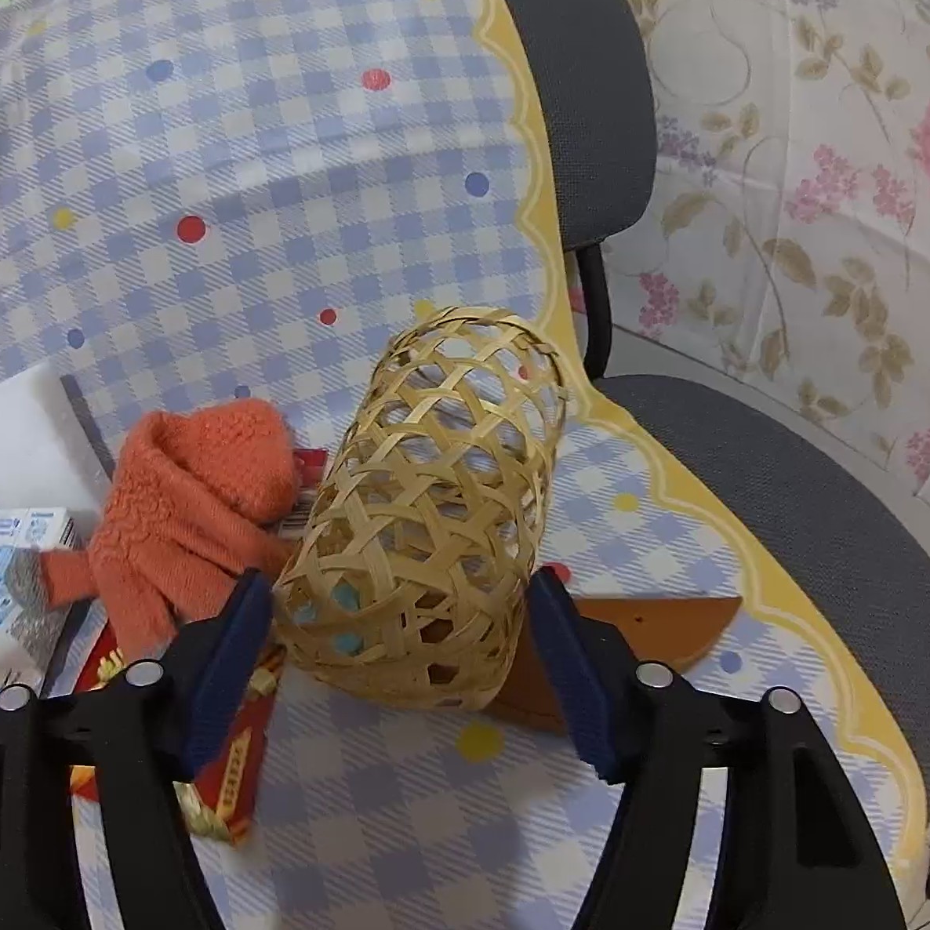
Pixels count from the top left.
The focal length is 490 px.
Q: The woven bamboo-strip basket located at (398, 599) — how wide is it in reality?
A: Approximately 6.2 cm
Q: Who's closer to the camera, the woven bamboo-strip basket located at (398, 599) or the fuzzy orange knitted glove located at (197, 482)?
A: The woven bamboo-strip basket
